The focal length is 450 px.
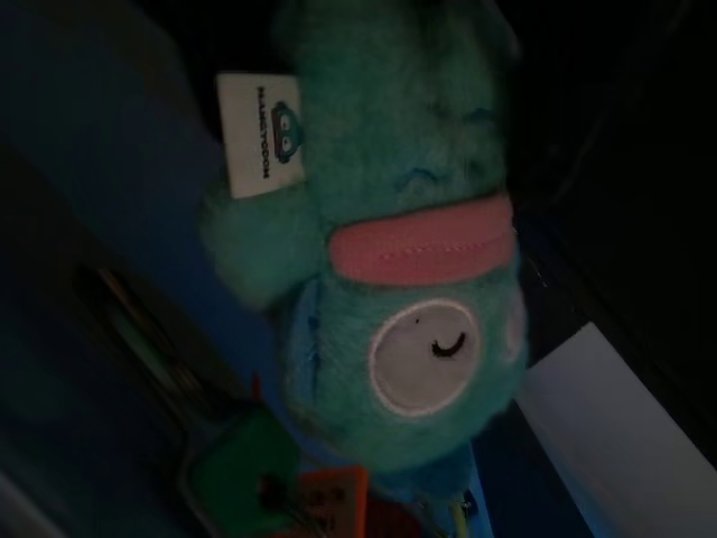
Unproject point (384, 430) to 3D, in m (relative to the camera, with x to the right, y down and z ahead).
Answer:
(0.005, 0.029, 0.082)

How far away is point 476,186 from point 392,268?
0.065ft

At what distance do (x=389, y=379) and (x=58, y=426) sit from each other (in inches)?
2.42

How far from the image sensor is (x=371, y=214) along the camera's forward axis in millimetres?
72

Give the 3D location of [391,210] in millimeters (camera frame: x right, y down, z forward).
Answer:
(5, -11, 72)

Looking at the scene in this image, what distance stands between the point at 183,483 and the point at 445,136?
3.11 inches

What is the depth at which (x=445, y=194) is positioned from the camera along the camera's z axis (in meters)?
0.072

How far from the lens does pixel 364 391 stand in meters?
0.078

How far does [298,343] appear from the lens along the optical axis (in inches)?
2.98

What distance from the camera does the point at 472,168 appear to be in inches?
2.85

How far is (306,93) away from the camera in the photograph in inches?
2.55

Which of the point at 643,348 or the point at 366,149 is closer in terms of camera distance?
the point at 366,149

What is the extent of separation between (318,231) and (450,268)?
2.3 centimetres

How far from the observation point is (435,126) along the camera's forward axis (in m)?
0.068

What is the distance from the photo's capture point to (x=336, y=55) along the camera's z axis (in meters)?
0.063

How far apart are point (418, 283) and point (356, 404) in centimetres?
2.5

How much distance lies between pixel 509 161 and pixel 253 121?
0.151ft

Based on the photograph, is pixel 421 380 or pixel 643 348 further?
pixel 643 348

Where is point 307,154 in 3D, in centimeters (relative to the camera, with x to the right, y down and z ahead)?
(-0.8, -1.8, 6.7)

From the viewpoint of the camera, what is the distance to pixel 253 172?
0.065m
